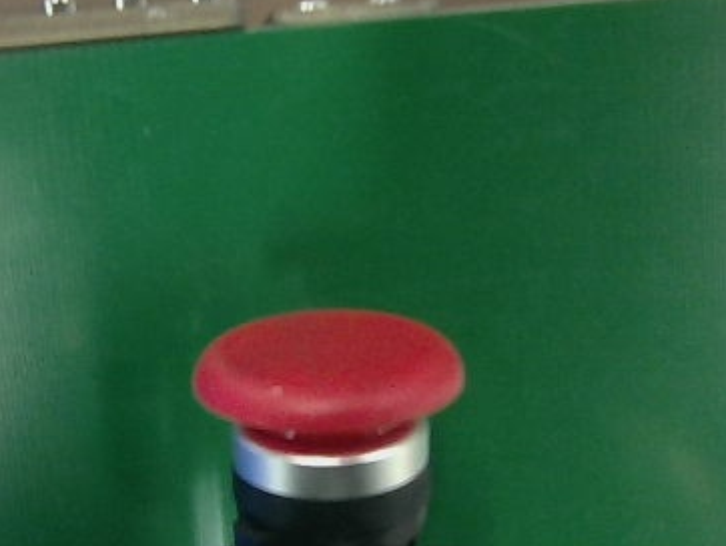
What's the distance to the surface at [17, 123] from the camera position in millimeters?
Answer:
Around 167 mm.
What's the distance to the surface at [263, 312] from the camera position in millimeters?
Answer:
Around 181 mm.
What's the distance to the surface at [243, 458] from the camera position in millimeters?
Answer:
Around 130 mm.
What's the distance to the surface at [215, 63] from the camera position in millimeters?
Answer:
Around 174 mm.
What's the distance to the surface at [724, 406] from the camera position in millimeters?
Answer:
Around 208 mm.
